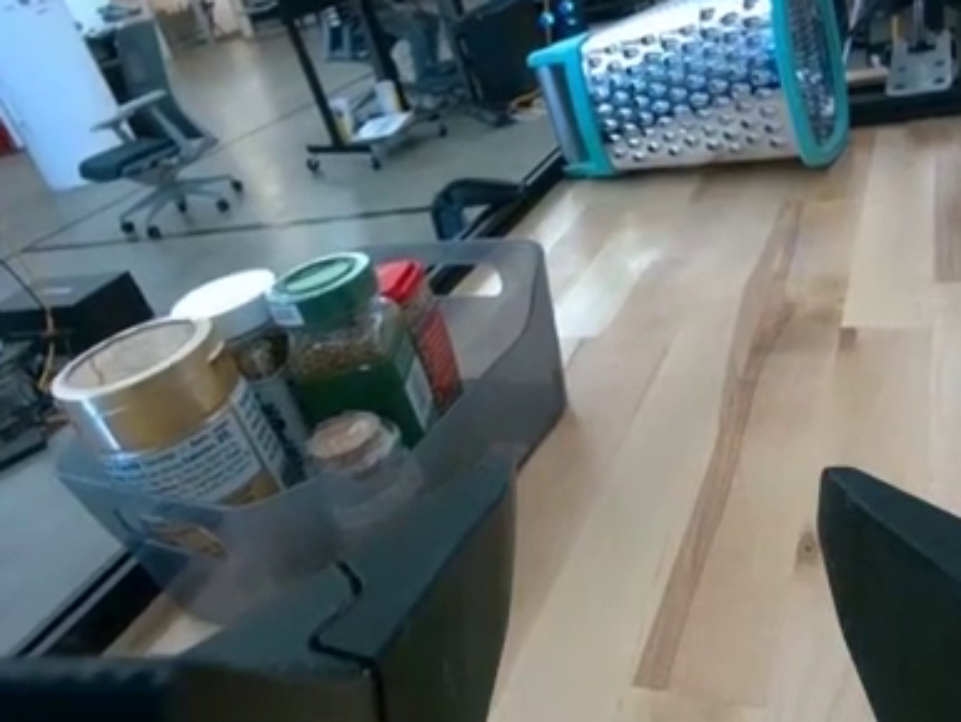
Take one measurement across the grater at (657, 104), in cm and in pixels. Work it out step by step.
Actual size ≈ 23.3 cm
Edge pixels: (559, 139), (837, 42)
Size in pixels = √((837 - 559)² + (139 - 42)²) = 294 px
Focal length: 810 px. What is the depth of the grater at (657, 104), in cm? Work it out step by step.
Depth = focal length × actual size / size in pixels = 810 × 23.3 / 294 = 64.2 cm
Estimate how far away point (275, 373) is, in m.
0.337
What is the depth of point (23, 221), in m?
5.055
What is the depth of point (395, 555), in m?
0.077
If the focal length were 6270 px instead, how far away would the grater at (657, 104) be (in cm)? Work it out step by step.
Depth = focal length × actual size / size in pixels = 6270 × 23.3 / 294 = 496.9 cm
